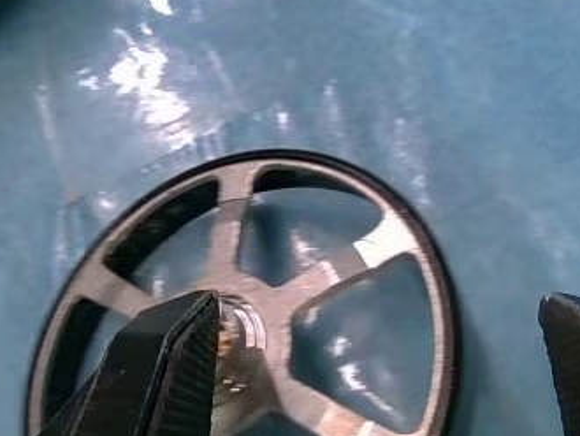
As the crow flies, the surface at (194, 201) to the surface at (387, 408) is 60 mm.
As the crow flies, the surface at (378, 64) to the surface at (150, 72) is 55 mm.
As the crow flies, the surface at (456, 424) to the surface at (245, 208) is 61 mm.
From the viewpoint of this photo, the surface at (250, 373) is 132 mm away.
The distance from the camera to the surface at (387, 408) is 129 mm.
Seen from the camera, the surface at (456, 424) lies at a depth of 126 mm.
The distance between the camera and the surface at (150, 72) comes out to 169 mm.
